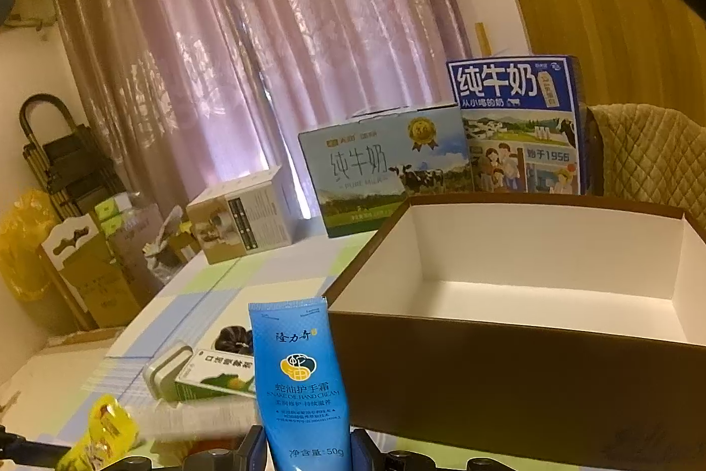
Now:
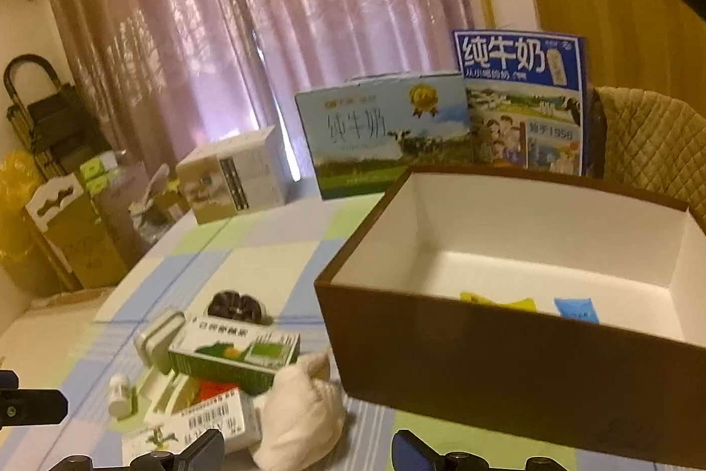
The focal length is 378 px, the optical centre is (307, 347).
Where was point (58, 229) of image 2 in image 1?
[74, 268]
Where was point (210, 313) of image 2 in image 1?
[217, 347]
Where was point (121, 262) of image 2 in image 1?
[134, 302]
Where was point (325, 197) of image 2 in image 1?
[331, 235]
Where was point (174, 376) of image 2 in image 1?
[180, 406]
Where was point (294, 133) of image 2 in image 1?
[303, 172]
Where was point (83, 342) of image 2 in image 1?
[96, 376]
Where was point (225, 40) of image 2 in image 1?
[233, 81]
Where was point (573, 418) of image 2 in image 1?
[573, 434]
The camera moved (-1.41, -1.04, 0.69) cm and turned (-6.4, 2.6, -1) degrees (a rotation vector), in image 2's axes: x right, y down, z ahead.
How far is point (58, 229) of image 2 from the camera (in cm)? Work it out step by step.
Match in image 1: (74, 268)
Lens distortion: too large to triangulate
Depth ≈ 113.1 cm
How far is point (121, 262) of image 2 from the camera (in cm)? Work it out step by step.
Match in image 1: (134, 302)
Lens distortion: too large to triangulate
Depth ≈ 120.6 cm
